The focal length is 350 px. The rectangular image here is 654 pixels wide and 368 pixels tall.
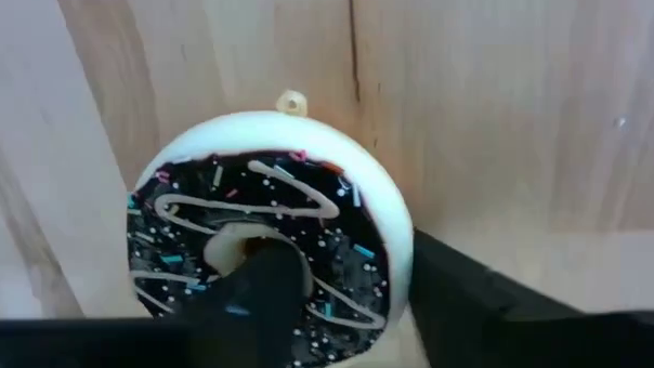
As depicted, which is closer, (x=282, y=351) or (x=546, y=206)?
(x=282, y=351)

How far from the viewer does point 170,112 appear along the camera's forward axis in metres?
0.108

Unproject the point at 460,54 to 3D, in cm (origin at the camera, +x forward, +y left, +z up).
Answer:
(9.0, -3.4, 3.3)

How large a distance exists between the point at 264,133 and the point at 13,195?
0.116 metres

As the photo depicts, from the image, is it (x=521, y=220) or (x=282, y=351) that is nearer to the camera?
(x=282, y=351)

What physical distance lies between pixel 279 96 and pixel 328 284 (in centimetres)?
5.3

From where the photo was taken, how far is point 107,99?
0.110 metres

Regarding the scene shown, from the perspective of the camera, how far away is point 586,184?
0.097m

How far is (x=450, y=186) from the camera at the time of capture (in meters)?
0.104

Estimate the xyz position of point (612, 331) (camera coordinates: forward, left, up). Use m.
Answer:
(0.039, -0.031, -0.016)

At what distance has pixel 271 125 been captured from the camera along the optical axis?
0.081 metres

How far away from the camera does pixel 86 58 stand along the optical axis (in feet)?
0.347

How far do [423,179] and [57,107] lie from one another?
120mm

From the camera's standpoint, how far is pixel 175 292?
9.9 centimetres

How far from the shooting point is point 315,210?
3.22 inches

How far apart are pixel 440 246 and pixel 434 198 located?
0.067 ft
